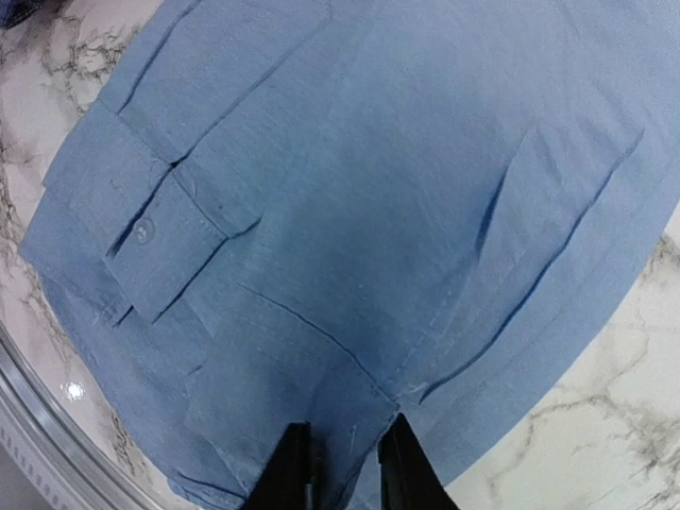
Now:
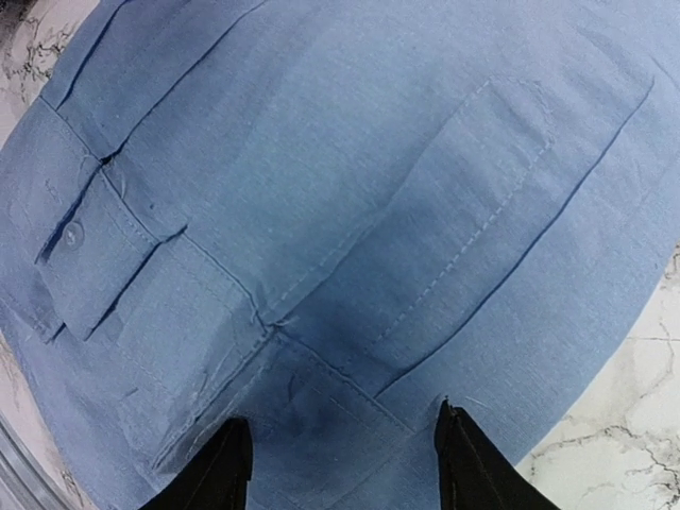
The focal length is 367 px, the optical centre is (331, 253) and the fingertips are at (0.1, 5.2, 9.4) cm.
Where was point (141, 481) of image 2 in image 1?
[206, 446]
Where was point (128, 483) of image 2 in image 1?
[192, 448]
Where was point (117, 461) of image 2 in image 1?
[182, 429]
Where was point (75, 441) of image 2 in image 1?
[141, 413]
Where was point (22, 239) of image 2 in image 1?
[86, 232]
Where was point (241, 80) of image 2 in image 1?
[303, 102]
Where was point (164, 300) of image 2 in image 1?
[231, 288]
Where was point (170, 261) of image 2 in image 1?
[237, 255]
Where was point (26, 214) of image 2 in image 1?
[89, 209]
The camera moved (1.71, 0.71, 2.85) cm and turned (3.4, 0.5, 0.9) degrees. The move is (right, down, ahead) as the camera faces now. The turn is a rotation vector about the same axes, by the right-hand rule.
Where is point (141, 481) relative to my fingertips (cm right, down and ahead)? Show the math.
Same point in image 1: (206, 446)
Lens distortion: too large to triangulate
Depth: about 11.3 cm
Right of the camera: about -7.6 cm
Down from the camera: about 9.1 cm
From the fingertips = (right, down, depth) - fingertips = (-7.6, 9.1, 11.3) - (0.1, 5.2, 9.4) = (-7.7, 3.9, 1.9) cm
If I closed now, would that point be between the fingertips? no
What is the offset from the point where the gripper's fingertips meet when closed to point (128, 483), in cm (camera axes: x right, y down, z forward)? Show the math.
Same point in image 1: (192, 448)
Lens distortion: too large to triangulate
Depth: about 11.3 cm
Right of the camera: about -8.3 cm
Down from the camera: about 9.4 cm
From the fingertips = (right, down, depth) - fingertips = (-8.3, 9.4, 11.3) - (0.1, 5.2, 9.4) = (-8.4, 4.2, 1.9) cm
If I closed now, would that point be between the fingertips? no
